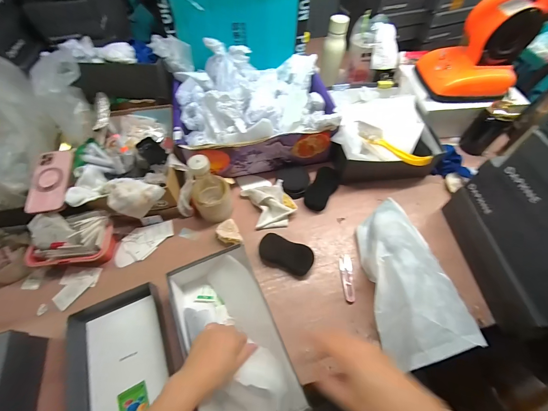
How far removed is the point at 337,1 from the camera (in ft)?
3.371

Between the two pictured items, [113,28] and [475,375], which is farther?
[113,28]

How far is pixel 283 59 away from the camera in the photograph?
72.8 centimetres

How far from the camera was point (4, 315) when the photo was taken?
53.2 cm

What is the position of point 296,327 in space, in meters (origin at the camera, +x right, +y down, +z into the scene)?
(0.045, 0.239, 0.498)

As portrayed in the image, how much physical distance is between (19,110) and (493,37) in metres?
1.059

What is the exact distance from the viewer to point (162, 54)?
65.7cm

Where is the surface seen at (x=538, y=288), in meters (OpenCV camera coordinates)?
(0.450, 0.142, 0.433)

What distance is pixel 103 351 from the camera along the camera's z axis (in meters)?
0.493

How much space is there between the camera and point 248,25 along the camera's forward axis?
65.4 centimetres

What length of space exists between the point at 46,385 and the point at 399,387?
0.601 meters

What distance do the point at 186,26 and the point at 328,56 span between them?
410 mm

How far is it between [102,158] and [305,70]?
0.566m

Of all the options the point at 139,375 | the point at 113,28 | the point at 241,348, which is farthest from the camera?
the point at 113,28

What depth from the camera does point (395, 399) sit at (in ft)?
0.877

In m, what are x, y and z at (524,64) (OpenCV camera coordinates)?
(0.775, -0.435, 0.788)

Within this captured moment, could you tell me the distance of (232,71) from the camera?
610 millimetres

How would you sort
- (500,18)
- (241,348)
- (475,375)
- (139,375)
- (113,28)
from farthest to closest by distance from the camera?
(113,28) → (475,375) → (500,18) → (139,375) → (241,348)

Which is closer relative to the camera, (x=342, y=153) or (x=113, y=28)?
(x=342, y=153)

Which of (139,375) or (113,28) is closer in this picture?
(139,375)

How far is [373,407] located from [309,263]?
0.992ft

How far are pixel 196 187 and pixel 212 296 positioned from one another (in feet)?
0.802

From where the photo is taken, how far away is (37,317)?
52.5cm
